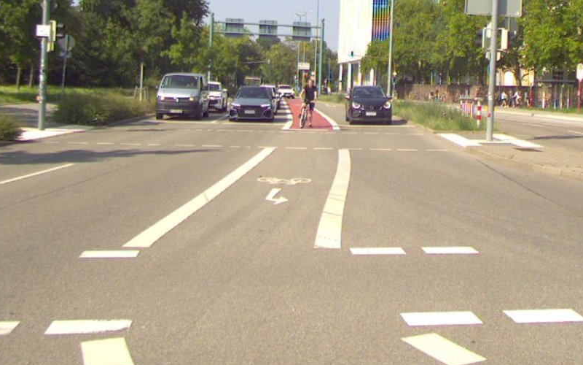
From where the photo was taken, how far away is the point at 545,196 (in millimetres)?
10087

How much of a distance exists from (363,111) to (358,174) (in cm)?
1620

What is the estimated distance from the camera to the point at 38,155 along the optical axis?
1484cm

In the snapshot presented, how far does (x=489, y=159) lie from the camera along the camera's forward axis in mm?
15229

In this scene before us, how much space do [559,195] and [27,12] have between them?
99.5ft

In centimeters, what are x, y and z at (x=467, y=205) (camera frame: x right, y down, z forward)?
(225, 27, 929)

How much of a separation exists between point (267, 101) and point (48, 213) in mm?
21520

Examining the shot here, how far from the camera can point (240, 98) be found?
2963 centimetres

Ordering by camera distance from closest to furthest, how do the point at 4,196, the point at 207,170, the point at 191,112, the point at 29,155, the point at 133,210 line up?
the point at 133,210 → the point at 4,196 → the point at 207,170 → the point at 29,155 → the point at 191,112

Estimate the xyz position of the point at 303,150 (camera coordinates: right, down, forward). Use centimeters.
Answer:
(30, -74, 1693)

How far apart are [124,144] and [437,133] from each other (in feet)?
33.1

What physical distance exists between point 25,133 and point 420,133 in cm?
1172

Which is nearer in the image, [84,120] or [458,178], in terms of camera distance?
[458,178]

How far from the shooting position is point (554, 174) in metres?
12.6

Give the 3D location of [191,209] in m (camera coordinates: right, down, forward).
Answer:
(-1.19, 0.29, 8.79)

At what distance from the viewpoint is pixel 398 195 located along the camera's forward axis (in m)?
10.2

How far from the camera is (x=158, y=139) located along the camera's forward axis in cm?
1901

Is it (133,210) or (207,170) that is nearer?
(133,210)

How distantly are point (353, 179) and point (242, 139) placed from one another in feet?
26.6

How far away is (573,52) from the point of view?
62.0m

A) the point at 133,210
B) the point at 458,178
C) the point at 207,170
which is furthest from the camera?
the point at 207,170

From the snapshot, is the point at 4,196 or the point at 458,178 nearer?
the point at 4,196

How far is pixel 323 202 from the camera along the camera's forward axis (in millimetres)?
9418
